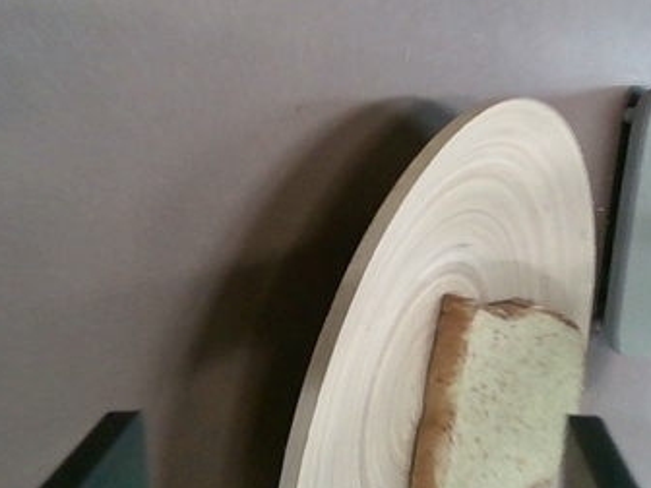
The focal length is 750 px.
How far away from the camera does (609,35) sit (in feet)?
1.831

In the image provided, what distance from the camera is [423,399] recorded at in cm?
37.2

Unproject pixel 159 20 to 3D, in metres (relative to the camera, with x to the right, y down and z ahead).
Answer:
(-0.047, -0.064, 0.217)

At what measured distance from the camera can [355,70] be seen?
0.298 meters

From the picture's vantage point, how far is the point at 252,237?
269mm

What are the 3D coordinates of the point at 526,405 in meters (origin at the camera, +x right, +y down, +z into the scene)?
(0.111, 0.089, 0.412)

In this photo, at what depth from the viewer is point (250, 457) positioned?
11.48 inches

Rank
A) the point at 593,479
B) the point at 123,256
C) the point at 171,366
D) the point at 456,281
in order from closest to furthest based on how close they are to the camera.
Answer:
the point at 593,479 < the point at 123,256 < the point at 171,366 < the point at 456,281

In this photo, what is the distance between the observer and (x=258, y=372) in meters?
0.286

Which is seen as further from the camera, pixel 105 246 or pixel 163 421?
pixel 163 421

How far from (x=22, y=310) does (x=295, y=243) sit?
0.110m

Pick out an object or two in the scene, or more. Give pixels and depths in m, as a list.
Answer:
- bread [502,413]: 0.397 m

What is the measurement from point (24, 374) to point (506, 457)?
0.908ft

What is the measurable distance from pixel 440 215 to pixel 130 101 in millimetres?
158

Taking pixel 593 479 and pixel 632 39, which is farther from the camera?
pixel 632 39

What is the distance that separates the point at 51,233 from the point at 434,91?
0.205 metres

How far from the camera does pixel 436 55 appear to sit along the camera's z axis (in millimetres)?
348

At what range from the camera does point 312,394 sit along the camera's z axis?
24.4 centimetres
